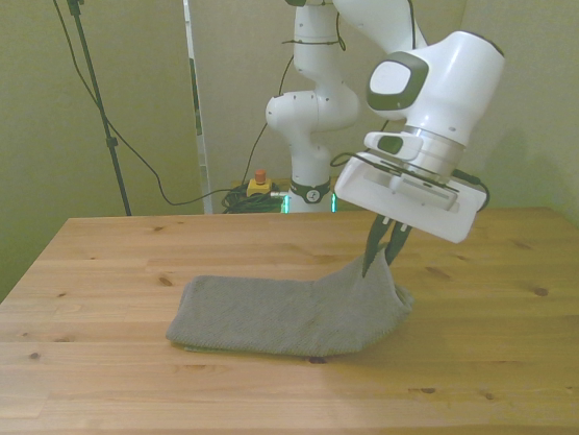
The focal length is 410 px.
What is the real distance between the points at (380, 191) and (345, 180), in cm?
5.2
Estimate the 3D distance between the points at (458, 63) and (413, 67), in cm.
5.6
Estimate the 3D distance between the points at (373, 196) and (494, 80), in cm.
20.2
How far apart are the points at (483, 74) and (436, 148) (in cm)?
10.0
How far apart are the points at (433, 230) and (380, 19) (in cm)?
37.8
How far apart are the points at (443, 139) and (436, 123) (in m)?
0.022
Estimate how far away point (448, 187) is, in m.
0.569
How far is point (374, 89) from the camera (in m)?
0.598
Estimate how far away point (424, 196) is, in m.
0.580
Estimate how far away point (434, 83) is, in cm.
53.3
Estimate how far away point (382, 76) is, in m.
0.589
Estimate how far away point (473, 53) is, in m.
0.507
